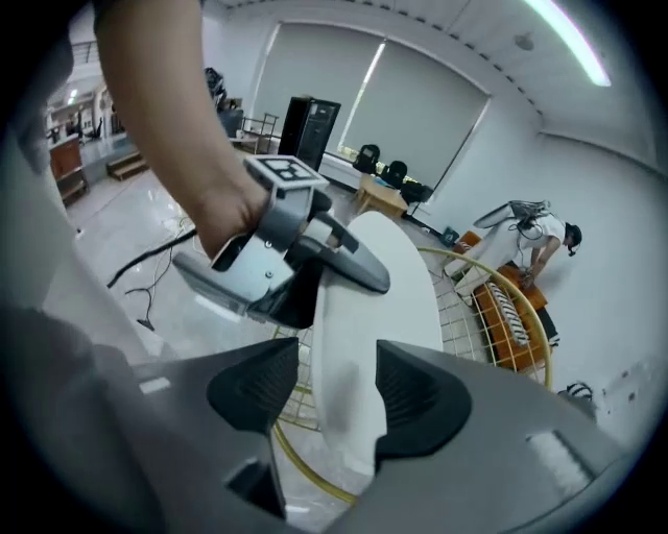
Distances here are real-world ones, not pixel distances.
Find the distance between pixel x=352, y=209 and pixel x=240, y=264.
207.6 centimetres.
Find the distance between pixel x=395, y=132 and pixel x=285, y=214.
285.0 centimetres.
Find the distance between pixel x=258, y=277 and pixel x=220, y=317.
78.1 centimetres.
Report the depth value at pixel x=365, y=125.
195.2 centimetres.
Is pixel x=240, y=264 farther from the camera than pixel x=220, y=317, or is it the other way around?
Pixel x=220, y=317.
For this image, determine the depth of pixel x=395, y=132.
193.0 centimetres.
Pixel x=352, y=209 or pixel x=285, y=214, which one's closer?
Pixel x=285, y=214.
